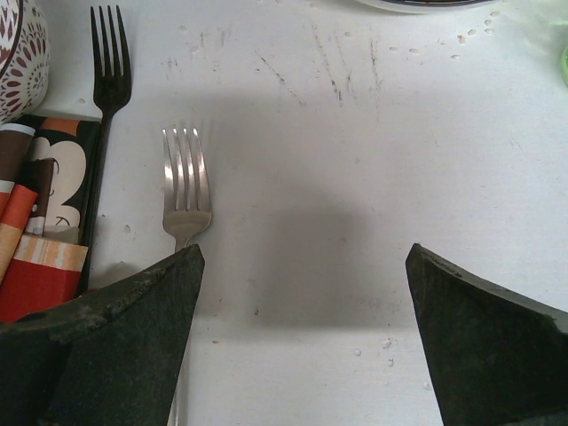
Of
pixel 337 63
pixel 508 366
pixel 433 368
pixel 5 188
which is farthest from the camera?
pixel 337 63

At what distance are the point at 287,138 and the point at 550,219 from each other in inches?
5.68

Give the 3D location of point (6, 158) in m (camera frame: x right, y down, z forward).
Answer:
(-0.137, -0.028, 0.170)

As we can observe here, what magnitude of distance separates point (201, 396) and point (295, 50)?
199mm

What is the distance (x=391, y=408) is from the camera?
16.1 centimetres

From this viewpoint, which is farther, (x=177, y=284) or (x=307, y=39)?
(x=307, y=39)

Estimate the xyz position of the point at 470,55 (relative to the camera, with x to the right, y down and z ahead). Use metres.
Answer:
(0.109, -0.093, 0.201)

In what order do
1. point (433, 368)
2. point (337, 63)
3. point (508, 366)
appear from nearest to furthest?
point (508, 366) → point (433, 368) → point (337, 63)

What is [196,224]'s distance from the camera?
0.186 metres

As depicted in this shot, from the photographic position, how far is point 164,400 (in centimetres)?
10.4

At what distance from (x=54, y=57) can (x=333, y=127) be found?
0.588 ft

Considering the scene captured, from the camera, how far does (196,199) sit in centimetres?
19.0

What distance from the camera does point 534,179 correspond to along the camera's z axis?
0.597 ft

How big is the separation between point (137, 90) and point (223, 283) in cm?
13.0

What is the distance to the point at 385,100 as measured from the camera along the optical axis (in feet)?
0.652

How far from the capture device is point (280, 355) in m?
0.170

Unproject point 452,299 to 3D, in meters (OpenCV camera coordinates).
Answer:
(0.049, 0.025, 0.102)

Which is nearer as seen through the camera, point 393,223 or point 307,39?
point 393,223

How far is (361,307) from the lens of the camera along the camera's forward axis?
173mm

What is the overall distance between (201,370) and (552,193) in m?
0.202

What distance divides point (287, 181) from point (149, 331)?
11.6 cm

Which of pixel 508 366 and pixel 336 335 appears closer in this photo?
pixel 508 366

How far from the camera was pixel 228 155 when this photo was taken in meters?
0.197
